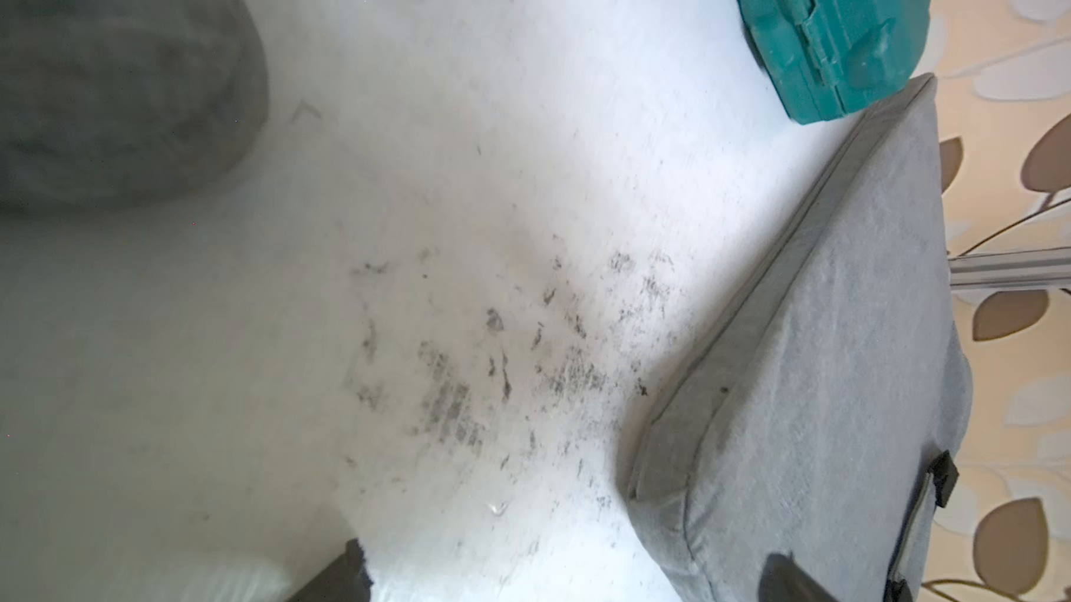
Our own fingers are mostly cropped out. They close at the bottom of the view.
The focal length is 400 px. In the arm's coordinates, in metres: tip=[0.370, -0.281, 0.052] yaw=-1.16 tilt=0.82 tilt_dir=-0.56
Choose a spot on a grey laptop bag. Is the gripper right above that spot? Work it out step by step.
Grey laptop bag: at (826, 368)
Going straight down, the gripper lands at: (492, 525)
Gap right in the picture: about 0.170 m
Gap up in the picture: about 0.037 m
Picture right, in the arm's axes = (cos(yaw), sin(yaw)) = (cos(-1.16), sin(-1.16)) = (0.399, -0.917)
Picture up, in the arm's axes = (-sin(yaw), cos(yaw)) = (0.917, 0.399)
Move = gap right * picture right + gap up * picture up = 0.170 * (0.399, -0.917) + 0.037 * (0.917, 0.399) = (0.102, -0.141) m
Target = tip + move = (0.370, -0.281) + (0.102, -0.141) = (0.472, -0.422) m
Distance to move = sqrt(0.102^2 + (-0.141)^2) = 0.174 m
Lined up (within 0.02 m)? 0.174 >= 0.02, so no
